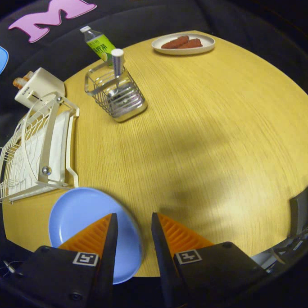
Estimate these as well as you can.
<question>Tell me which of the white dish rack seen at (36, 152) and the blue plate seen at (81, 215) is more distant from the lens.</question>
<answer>The white dish rack.</answer>
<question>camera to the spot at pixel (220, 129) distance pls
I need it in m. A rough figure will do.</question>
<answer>0.19 m.</answer>
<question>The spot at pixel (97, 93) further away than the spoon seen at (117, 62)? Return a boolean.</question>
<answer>True</answer>
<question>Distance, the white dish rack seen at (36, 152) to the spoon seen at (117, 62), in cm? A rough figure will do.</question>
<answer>38 cm.</answer>
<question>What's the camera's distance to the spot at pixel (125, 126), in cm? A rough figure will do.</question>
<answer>25 cm.</answer>
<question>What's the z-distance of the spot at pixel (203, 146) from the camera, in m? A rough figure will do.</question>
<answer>0.19 m.</answer>
